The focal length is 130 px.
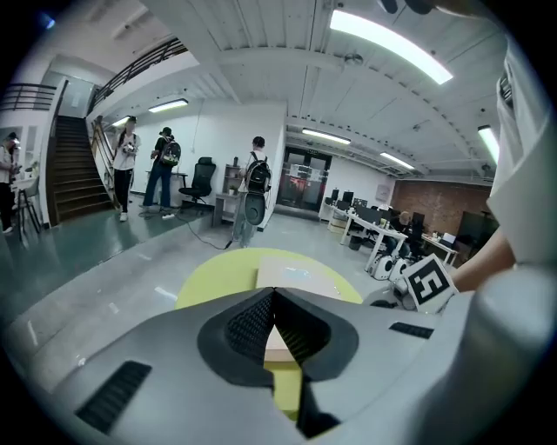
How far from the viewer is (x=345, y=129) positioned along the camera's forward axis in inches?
101.58

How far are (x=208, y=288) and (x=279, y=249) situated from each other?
6.167 ft

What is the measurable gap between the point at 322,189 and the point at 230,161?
3305 millimetres

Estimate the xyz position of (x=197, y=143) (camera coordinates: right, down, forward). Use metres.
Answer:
(-1.666, -1.721, 2.341)

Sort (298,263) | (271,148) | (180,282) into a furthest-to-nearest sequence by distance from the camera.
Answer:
1. (271,148)
2. (180,282)
3. (298,263)

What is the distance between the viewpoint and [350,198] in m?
2.976

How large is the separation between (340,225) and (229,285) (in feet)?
12.861

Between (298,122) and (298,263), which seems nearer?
(298,263)

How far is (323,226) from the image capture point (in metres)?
4.148

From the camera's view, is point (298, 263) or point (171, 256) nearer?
point (298, 263)

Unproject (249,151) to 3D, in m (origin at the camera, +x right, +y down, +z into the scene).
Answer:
(-0.486, -1.393, 2.338)

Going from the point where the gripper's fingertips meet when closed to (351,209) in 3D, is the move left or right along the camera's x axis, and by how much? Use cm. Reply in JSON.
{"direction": "right", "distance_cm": 179.9}

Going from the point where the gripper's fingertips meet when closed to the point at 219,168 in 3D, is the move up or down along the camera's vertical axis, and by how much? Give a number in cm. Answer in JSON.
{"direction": "up", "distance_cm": 118.2}

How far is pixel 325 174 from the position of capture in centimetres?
430.4

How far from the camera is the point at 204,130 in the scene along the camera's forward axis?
2259 millimetres

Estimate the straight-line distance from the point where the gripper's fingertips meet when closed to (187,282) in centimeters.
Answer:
38.0

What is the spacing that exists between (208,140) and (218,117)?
523 millimetres

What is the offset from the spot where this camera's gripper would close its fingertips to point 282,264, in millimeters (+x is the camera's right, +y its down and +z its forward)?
(19, 87, 323)

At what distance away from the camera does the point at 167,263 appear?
1.241m

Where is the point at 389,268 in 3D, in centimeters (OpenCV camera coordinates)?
(171.1, 68.3, 153.0)

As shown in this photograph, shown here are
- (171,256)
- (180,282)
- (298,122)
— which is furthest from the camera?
(298,122)

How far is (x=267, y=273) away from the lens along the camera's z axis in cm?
37.7

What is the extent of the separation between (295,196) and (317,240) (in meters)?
2.214

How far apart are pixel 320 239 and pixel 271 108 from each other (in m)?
2.981

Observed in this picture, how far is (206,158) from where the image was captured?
7.774 feet

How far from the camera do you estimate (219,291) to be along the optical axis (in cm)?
34.7

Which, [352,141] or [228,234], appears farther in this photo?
[352,141]
